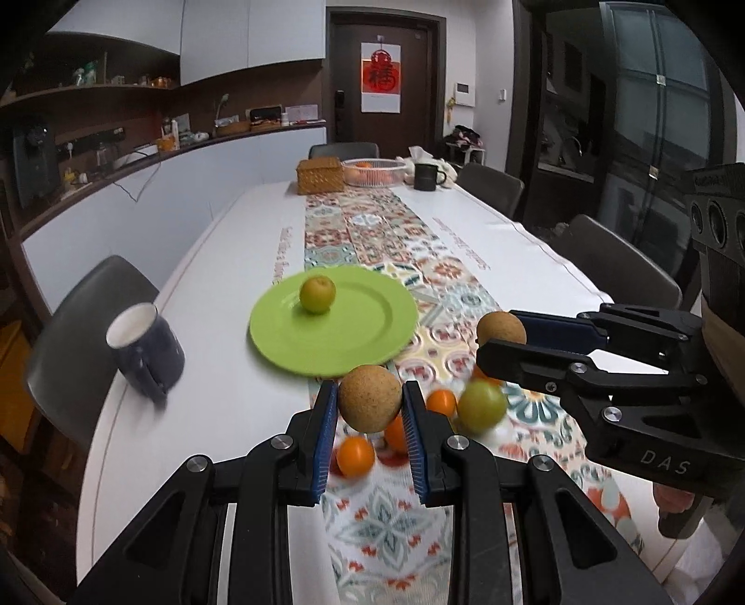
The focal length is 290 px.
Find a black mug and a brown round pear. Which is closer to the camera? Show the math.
Black mug: at (148, 353), depth ≈ 24.2 cm
Brown round pear: at (368, 391), depth ≈ 10.9 cm
Comparison: 10.9 < 24.2
Answer: brown round pear
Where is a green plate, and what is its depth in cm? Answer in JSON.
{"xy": [368, 324], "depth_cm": 37.0}
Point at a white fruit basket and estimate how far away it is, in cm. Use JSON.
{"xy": [366, 171], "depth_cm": 91.2}
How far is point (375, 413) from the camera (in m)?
0.107
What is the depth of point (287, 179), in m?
1.784
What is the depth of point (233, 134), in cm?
152.6
